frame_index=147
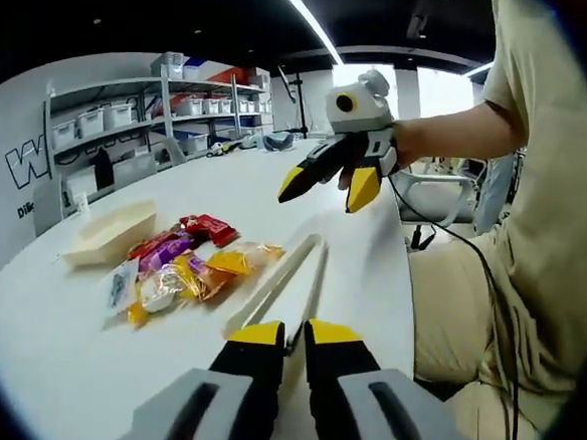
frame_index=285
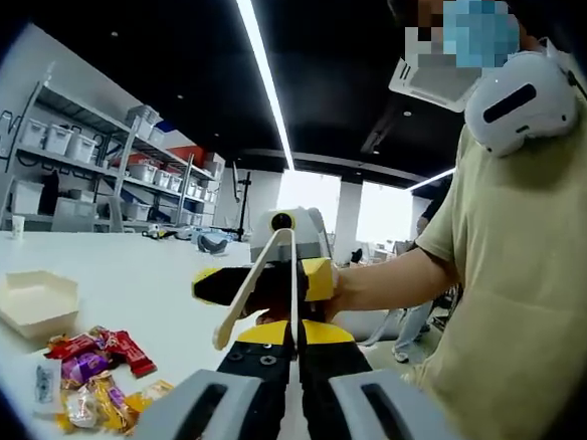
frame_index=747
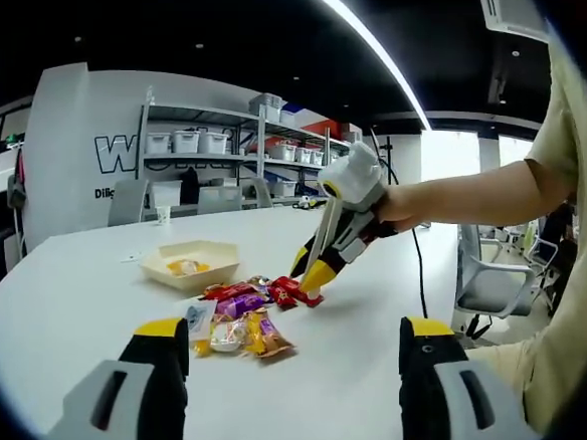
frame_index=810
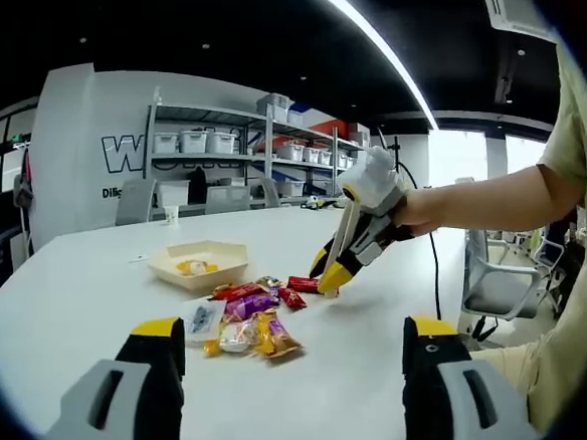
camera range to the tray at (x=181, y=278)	287mm.
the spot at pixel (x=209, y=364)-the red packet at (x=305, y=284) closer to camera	The spot at pixel (x=209, y=364).
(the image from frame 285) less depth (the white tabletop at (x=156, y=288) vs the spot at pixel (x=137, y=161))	The white tabletop at (x=156, y=288).
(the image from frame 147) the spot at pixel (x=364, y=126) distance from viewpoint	231mm.
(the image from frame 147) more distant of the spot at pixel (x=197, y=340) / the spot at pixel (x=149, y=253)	The spot at pixel (x=149, y=253).
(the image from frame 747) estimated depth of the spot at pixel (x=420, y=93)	3101mm.
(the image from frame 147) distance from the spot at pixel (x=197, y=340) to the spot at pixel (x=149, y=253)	141mm.
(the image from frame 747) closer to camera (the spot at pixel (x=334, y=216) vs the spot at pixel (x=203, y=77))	The spot at pixel (x=334, y=216).
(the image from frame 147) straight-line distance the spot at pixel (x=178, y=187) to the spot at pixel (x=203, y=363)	573mm.
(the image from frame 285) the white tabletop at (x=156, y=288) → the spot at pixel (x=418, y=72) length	2161mm.
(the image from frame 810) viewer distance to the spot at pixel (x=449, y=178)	3797mm.
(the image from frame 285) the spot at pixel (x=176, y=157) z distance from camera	3029mm.
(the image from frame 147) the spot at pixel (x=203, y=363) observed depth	102mm.
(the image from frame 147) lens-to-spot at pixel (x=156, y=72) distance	1893mm.
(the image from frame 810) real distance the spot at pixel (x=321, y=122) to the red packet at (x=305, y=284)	4349mm.
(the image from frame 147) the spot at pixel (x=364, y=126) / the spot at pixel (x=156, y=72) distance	3174mm.
